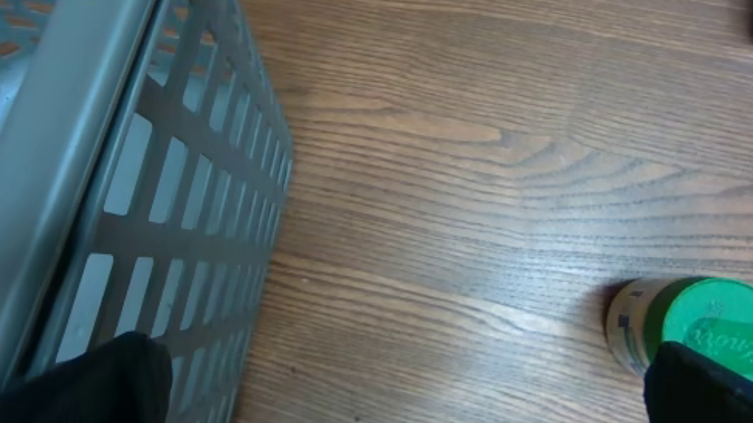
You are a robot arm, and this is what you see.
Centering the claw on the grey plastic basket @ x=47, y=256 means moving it 0.060 m left and 0.024 m up.
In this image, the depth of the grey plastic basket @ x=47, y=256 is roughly 0.086 m.
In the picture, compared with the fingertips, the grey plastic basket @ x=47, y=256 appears higher.
